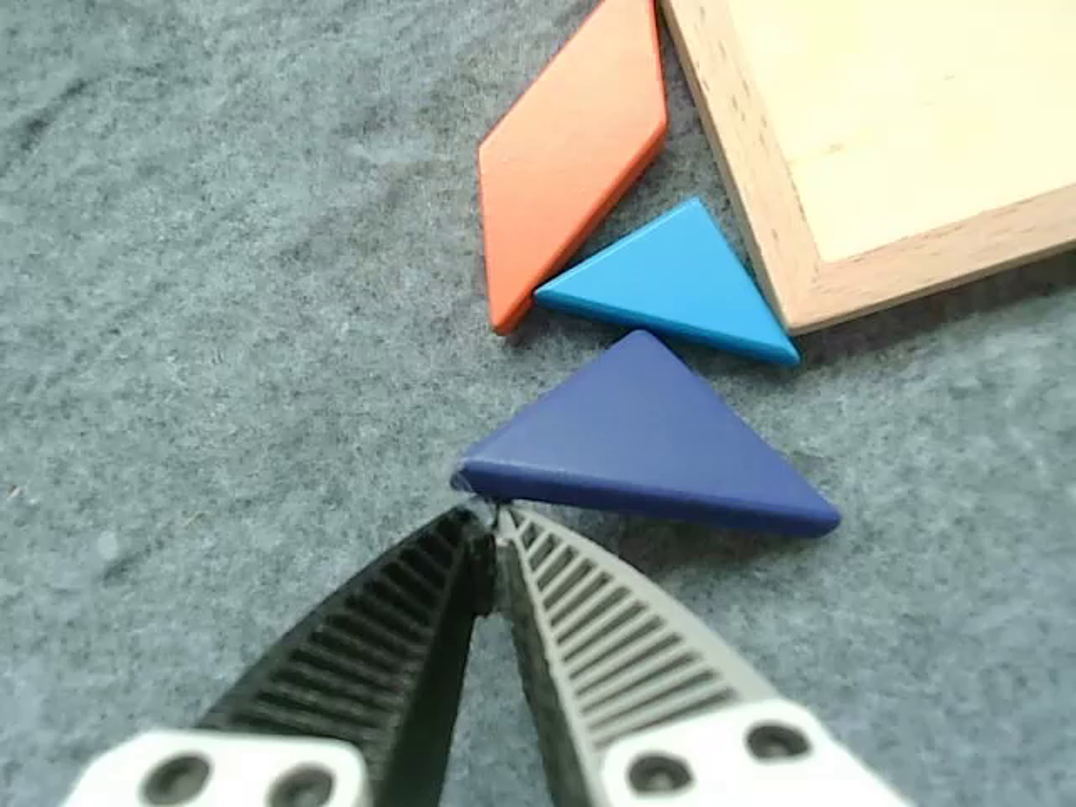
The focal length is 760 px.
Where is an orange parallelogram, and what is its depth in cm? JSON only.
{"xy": [580, 135], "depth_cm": 14.0}
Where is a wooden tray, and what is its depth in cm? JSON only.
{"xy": [895, 138], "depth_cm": 13.6}
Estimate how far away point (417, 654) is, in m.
0.094
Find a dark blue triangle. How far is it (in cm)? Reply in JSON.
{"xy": [632, 436], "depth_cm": 12.0}
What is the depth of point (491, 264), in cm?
14.0
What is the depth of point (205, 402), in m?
0.152
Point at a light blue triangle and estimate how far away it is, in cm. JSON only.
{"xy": [675, 278], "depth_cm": 13.4}
